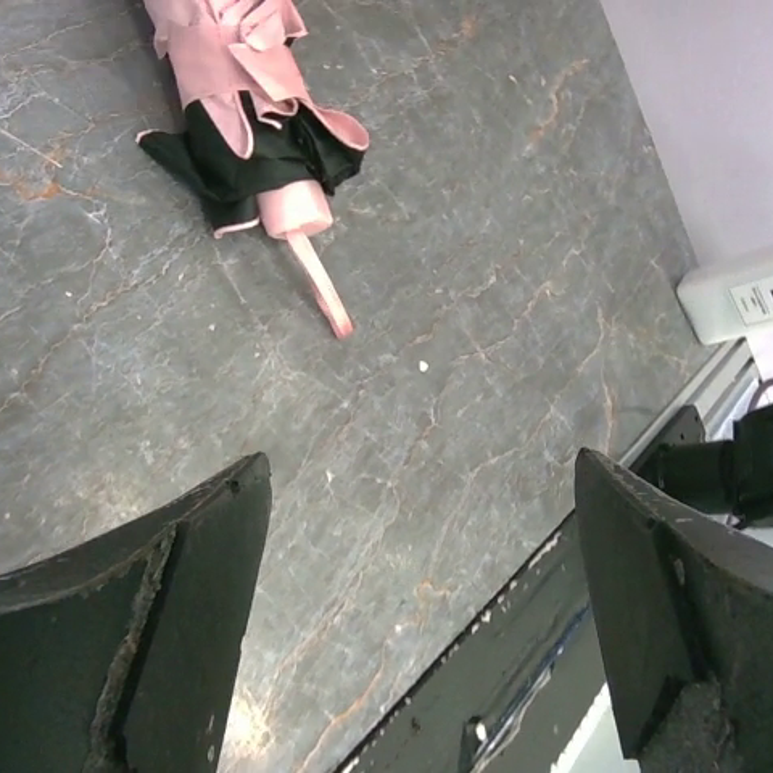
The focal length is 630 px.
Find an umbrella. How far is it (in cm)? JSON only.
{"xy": [261, 153], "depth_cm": 27.8}
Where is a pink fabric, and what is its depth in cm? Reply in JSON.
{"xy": [224, 47], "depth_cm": 27.5}
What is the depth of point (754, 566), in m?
0.081
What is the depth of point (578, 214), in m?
0.557
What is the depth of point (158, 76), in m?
0.309
